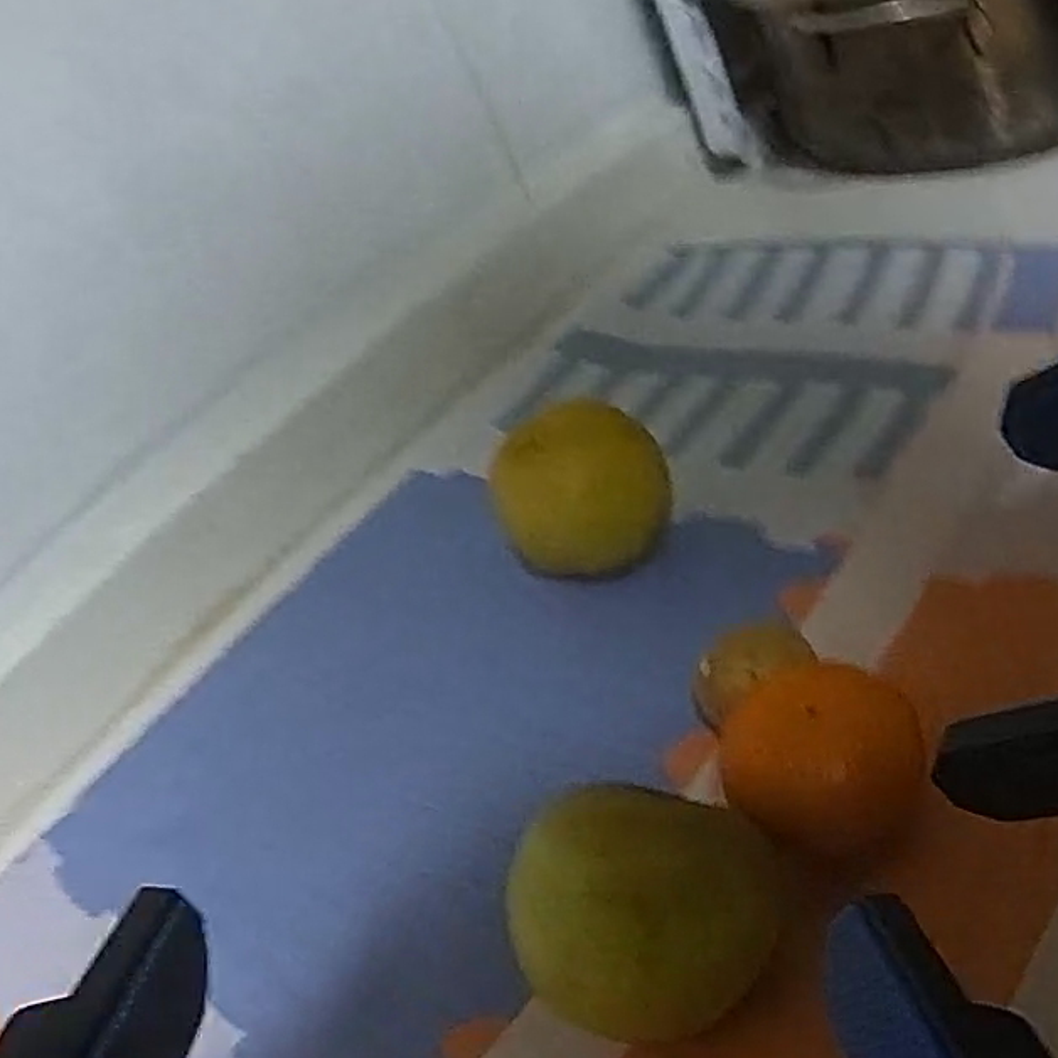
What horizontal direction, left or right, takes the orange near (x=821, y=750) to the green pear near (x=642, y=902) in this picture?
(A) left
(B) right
A
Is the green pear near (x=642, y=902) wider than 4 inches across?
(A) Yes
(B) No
B
